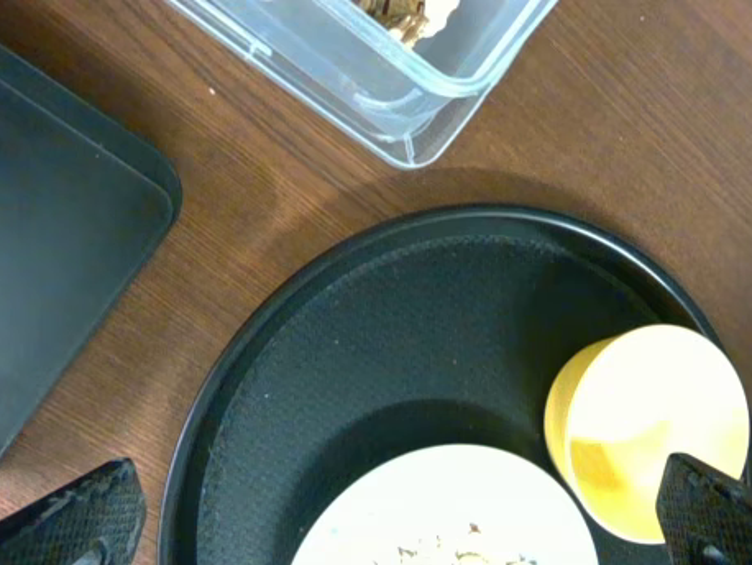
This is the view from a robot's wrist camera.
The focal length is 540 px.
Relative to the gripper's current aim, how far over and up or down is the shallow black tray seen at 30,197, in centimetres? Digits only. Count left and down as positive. (18.4, -0.2)
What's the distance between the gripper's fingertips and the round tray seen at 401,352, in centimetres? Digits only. 21.2
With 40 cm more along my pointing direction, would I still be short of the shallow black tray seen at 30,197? Nope.
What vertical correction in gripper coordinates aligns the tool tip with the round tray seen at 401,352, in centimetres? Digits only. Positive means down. 9.1
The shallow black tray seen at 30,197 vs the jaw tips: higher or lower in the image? Higher.
